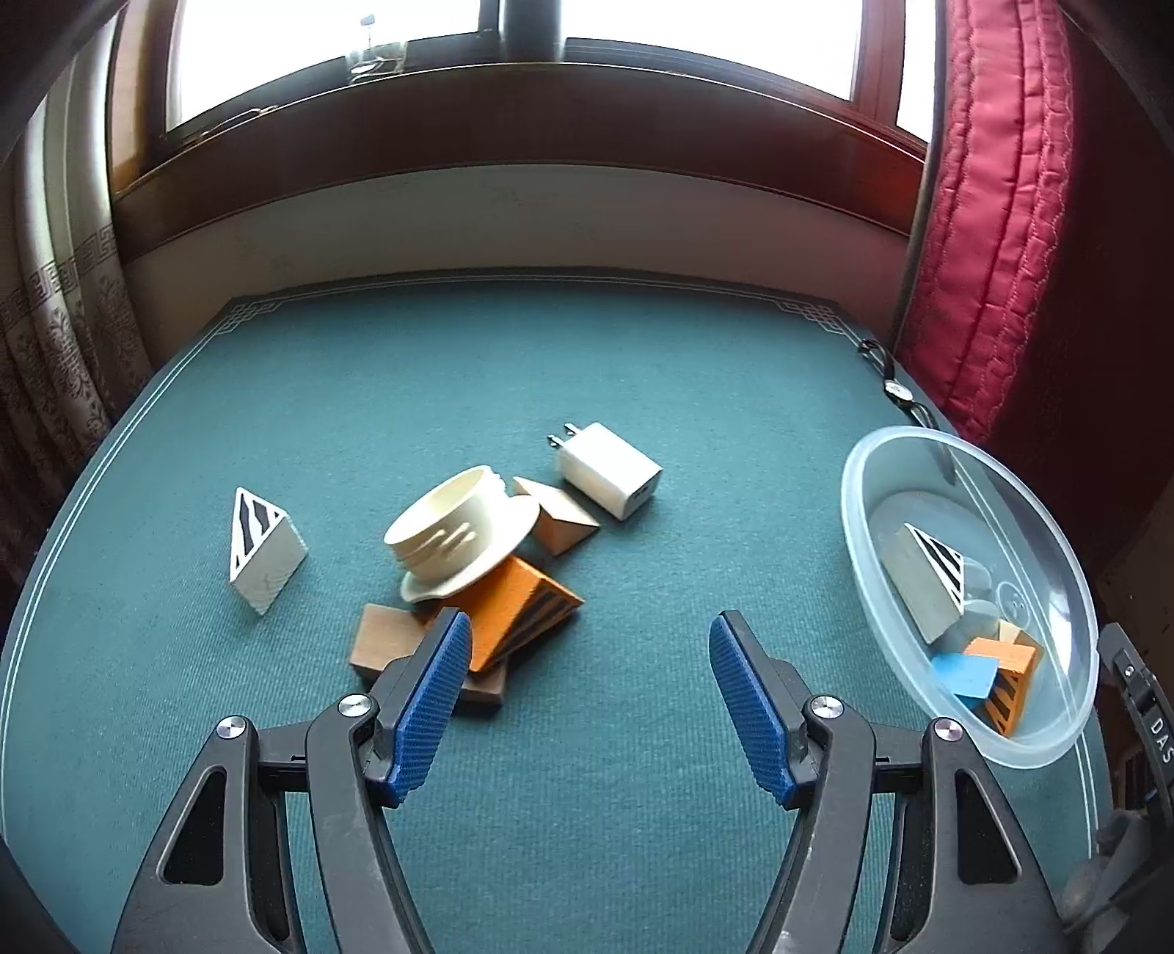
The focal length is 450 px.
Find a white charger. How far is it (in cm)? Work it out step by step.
Pixel: (596, 461)
Endpoints: (581, 490), (620, 438)
Size in the image = sqrt((620 - 581)^2 + (490 - 438)^2) = 65 px
Actual size: about 3.2 cm
Distance from the camera = focal length * actual size / size in the image = 450 * 3.2 / 65 = 22.2 cm
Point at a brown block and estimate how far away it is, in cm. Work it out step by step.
Pixel: (564, 521)
Endpoints: (513, 480), (578, 541)
Size in the image = sqrt((578 - 513)^2 + (541 - 480)^2) = 89 px
Actual size: about 4.0 cm
Distance from the camera = focal length * actual size / size in the image = 450 * 4.0 / 89 = 20.2 cm
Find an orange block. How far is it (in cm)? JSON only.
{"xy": [511, 604], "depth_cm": 14.7}
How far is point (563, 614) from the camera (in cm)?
17.1
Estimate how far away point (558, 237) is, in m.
0.416
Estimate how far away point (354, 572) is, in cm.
18.6
